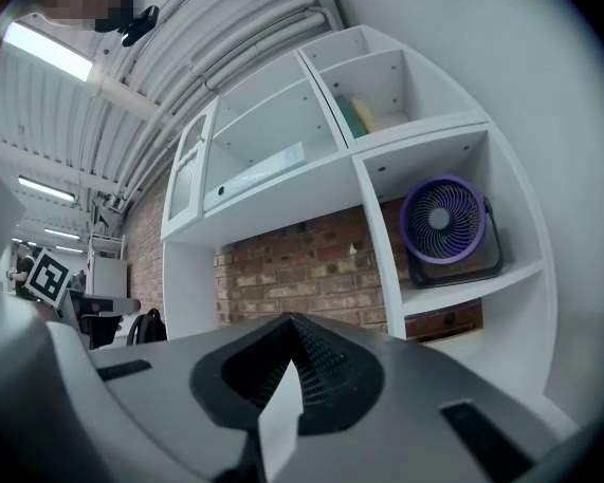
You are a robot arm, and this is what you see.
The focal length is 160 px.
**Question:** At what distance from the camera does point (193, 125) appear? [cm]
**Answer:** 59 centimeters

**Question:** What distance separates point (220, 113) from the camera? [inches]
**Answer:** 21 inches

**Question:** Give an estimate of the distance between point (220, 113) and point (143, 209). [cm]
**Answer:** 227 centimeters

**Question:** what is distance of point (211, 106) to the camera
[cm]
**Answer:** 54 centimeters

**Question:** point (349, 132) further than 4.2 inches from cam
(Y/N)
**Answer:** Y

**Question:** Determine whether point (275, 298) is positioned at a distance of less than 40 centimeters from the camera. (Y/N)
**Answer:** N

